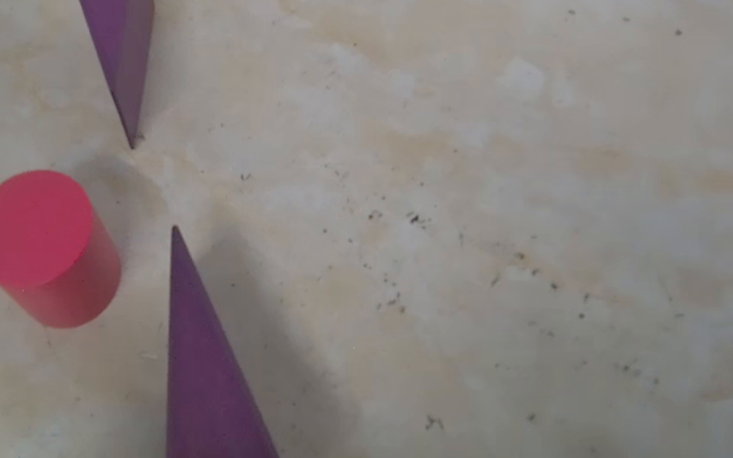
**Estimate depth: the spot at (x=529, y=352). [metres]**
0.159m or so.

**what is distance of the spot at (x=384, y=294) to the camera
[metres]**
Approximately 0.159m.

**Based on this photo, what's the distance between the spot at (x=600, y=11) and the spot at (x=516, y=29)? [metres]**
Roughly 0.029m.

**How far is the spot at (x=600, y=11) from me, looking through this camera? [metres]**
0.210m, roughly.

